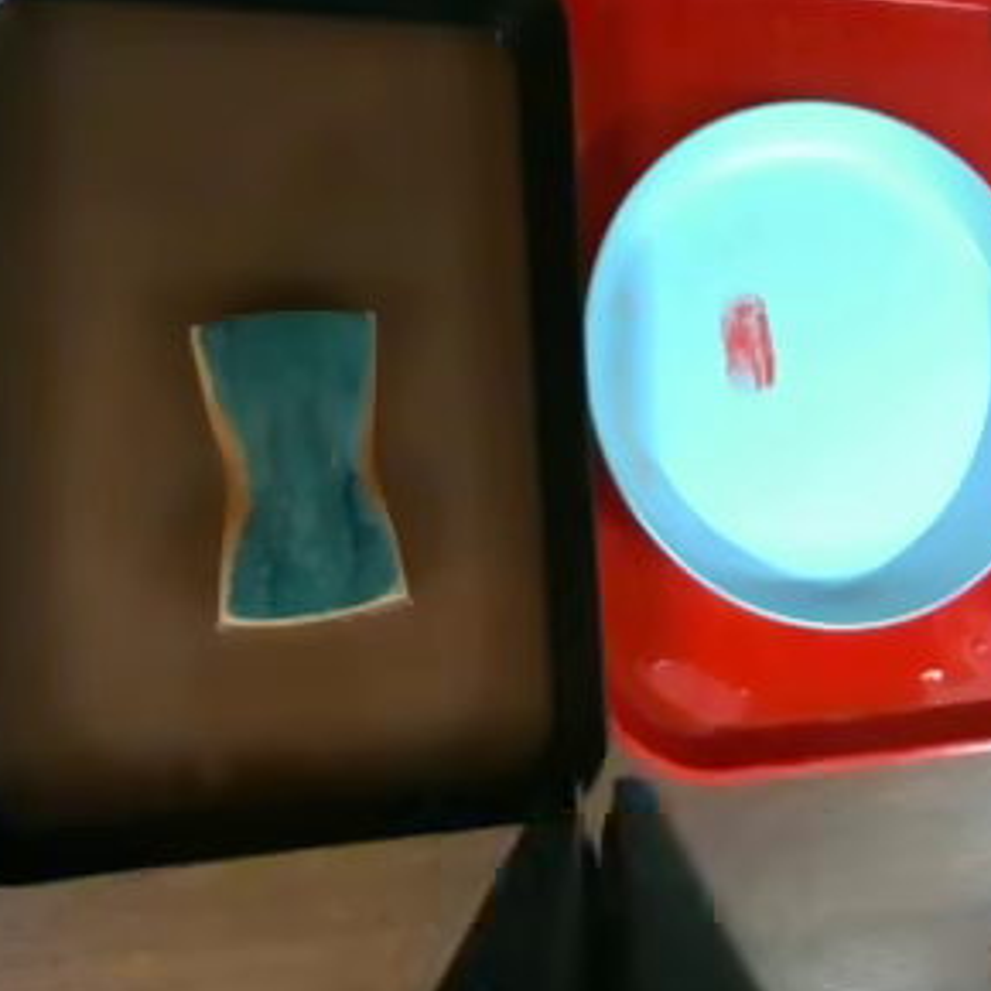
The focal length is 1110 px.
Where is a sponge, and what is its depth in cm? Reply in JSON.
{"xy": [281, 360], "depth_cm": 32.3}
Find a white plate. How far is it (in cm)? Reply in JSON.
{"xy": [821, 326], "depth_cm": 40.8}
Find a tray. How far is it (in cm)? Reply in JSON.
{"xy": [162, 182], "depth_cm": 35.0}
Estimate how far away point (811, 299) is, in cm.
40.8
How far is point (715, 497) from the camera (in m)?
0.389
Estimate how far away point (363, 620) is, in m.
0.352
